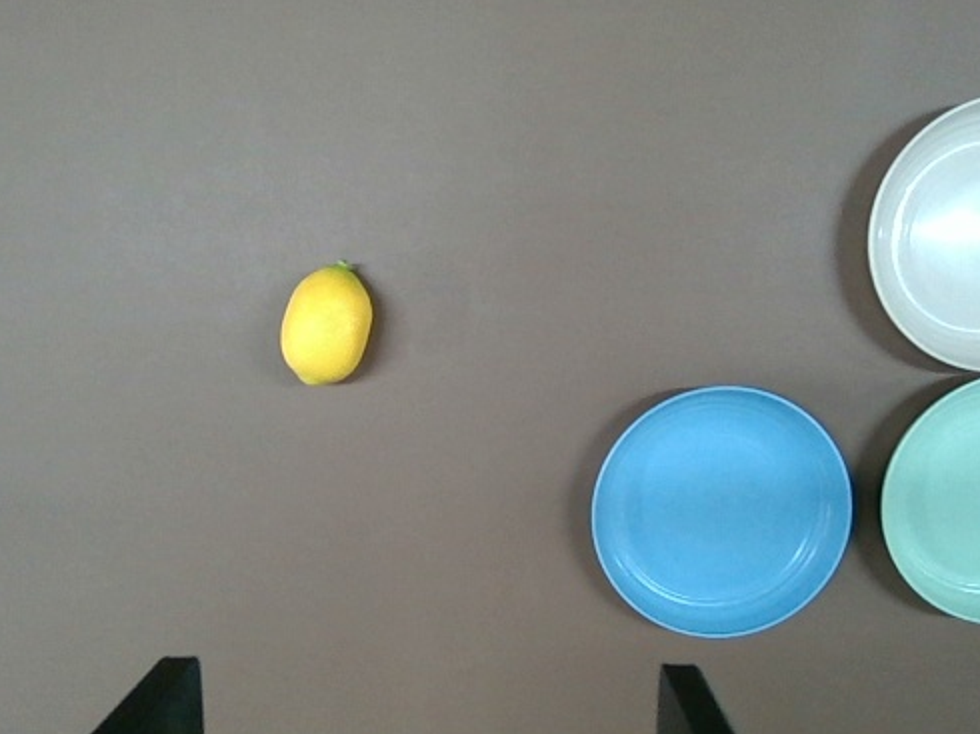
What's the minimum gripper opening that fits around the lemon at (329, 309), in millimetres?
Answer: 61 millimetres
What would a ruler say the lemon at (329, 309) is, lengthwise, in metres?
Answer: 0.094 metres
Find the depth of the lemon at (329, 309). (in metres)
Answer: 0.547 metres
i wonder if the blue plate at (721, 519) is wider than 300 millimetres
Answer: nope
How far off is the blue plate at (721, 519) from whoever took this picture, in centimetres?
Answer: 61.1 centimetres
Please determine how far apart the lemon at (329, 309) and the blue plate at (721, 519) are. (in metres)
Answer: 0.342 metres
